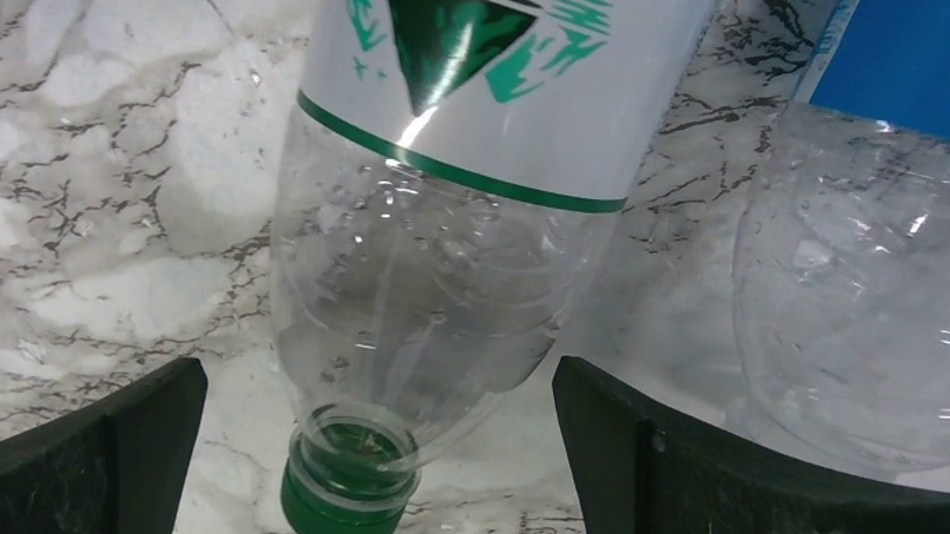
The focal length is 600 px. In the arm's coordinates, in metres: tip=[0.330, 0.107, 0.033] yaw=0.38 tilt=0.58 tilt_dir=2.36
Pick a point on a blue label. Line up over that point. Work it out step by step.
Blue label: pixel (896, 64)
Spot straight below the gripper: (397, 334)
Offset right in the picture ≈ 0.084 m
Offset up in the picture ≈ 0.070 m
Picture right, in the arm's axes = (cos(yaw), sin(yaw)) = (cos(0.38), sin(0.38)) = (0.929, 0.371)
Picture up, in the arm's axes = (-sin(yaw), cos(yaw)) = (-0.371, 0.929)
Move = offset right × picture right + offset up × picture up = 0.084 × (0.929, 0.371) + 0.070 × (-0.371, 0.929) = (0.052, 0.096) m
Goal = tip + move = (0.330, 0.107) + (0.052, 0.096) = (0.382, 0.203) m
Length of the move = √(0.052² + 0.096²) = 0.109 m
Lined up before the move (within 0.02 m)? 0.109 ≥ 0.02, so no
